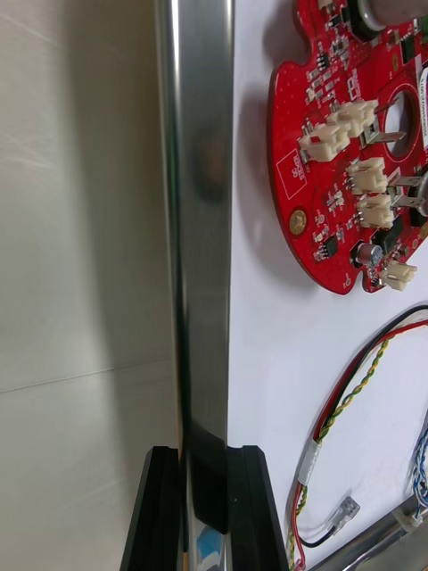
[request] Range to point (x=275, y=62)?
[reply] 0.108 meters
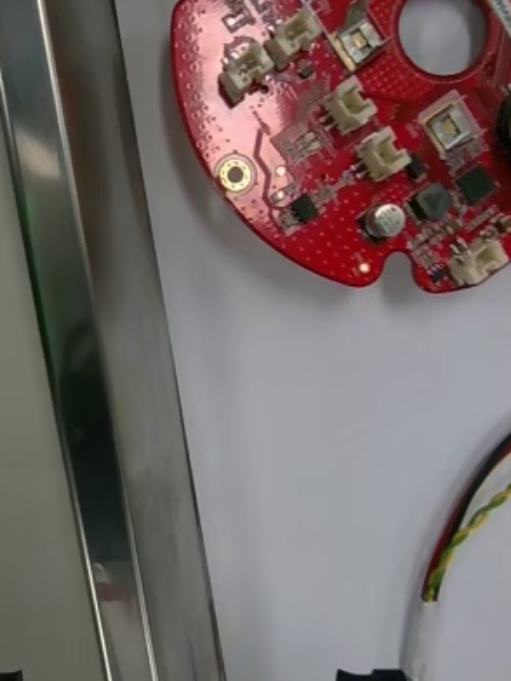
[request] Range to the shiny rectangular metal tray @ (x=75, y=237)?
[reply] 0.120 meters
